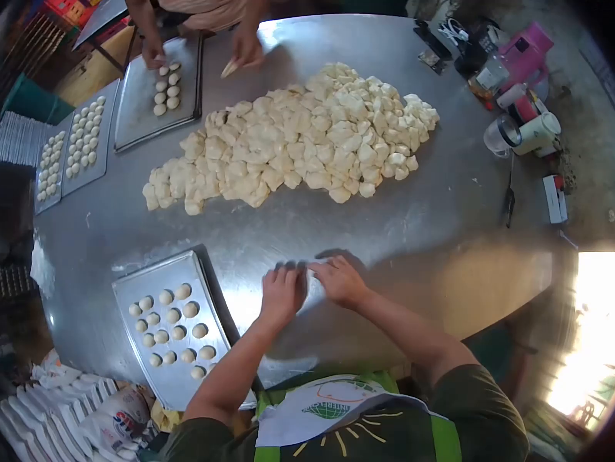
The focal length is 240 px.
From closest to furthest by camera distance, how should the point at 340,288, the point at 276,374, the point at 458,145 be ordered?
the point at 340,288 < the point at 276,374 < the point at 458,145

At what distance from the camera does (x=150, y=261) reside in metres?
0.55

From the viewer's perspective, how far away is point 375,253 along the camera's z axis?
569mm

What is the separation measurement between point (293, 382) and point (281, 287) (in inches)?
11.22

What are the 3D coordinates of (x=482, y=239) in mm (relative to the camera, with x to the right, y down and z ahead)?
(514, 22, 554)

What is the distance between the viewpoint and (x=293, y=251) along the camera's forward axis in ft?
1.84

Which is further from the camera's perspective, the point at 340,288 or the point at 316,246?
the point at 316,246

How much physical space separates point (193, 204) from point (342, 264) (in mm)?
391

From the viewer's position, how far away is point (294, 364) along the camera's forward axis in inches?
21.24

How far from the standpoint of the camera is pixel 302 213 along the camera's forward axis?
0.57 metres

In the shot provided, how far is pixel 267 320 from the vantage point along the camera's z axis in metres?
0.47

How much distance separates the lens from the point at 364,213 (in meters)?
0.57

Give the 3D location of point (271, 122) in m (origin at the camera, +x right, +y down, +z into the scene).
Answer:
(-0.082, -0.260, 0.518)

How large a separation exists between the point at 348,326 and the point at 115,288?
2.187 ft

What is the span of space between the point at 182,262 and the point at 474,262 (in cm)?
79.4

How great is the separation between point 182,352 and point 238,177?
1.597 ft

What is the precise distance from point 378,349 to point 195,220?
0.58 meters

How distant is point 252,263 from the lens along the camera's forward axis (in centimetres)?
55.4

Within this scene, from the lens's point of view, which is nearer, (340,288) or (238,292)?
(340,288)

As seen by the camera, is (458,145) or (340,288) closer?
(340,288)

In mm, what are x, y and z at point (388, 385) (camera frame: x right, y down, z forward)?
(214, 386, 482)

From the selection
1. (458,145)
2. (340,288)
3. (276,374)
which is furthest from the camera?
(458,145)

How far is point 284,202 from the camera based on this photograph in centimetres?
56.6
